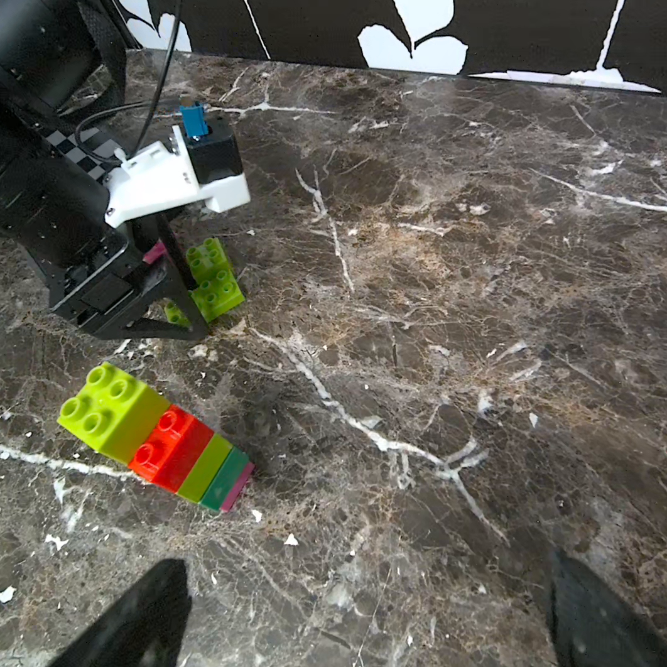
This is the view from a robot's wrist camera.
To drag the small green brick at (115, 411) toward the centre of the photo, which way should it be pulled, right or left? right
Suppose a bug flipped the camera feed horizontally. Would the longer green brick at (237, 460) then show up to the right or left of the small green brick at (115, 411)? left
